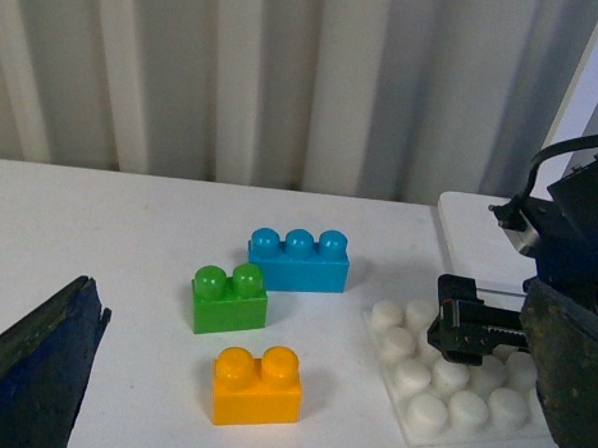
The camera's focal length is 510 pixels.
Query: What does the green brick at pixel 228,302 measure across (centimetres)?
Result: 6.3 cm.
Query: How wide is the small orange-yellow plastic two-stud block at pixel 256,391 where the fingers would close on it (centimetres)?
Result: 6.3 cm.
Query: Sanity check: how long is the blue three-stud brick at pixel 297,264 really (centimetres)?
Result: 9.6 cm.
